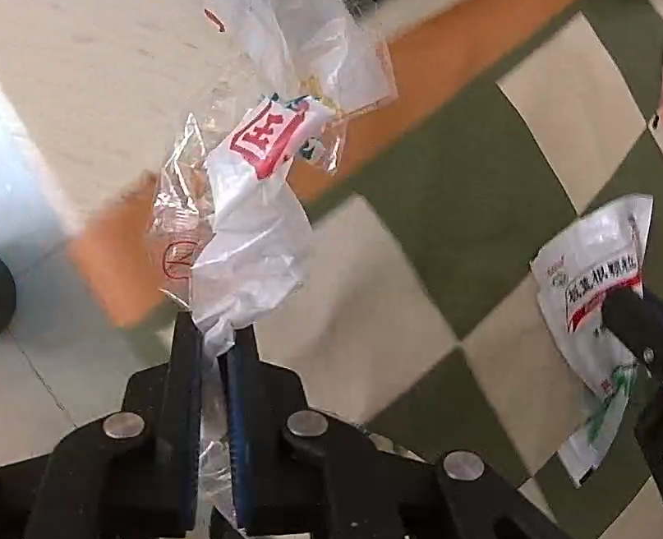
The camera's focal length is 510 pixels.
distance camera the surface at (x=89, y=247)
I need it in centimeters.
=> 14.3
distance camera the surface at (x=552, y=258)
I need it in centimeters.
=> 16.6
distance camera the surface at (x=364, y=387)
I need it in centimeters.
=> 16.3
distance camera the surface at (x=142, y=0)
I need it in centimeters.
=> 14.2
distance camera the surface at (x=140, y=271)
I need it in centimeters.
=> 14.7
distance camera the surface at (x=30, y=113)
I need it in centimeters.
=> 13.4
